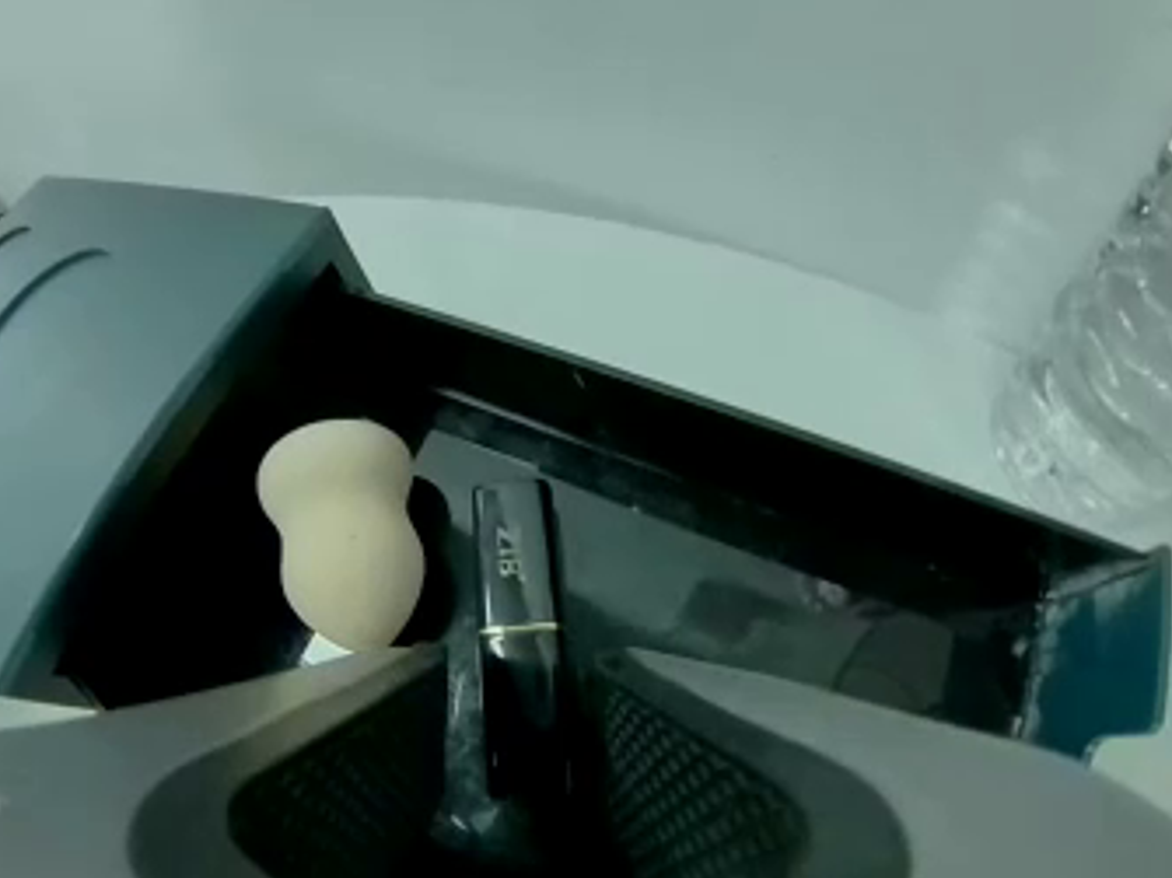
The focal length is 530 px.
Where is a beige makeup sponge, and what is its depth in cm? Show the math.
Position in the image: (348, 529)
Edges: (280, 544), (416, 527)
Apparent size = √((416 − 280)² + (544 − 527)²) = 137 px
Physical size ≈ 3.3 cm
Distance from the camera = focal length × physical size ÷ apparent size = 530 × 3.3 ÷ 137 = 12.8 cm
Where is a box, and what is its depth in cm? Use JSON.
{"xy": [816, 508], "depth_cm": 12.3}
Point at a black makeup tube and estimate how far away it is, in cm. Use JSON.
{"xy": [509, 578], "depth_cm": 12.5}
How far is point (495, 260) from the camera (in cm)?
21.8
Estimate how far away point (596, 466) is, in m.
0.151
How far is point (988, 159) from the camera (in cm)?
11.3
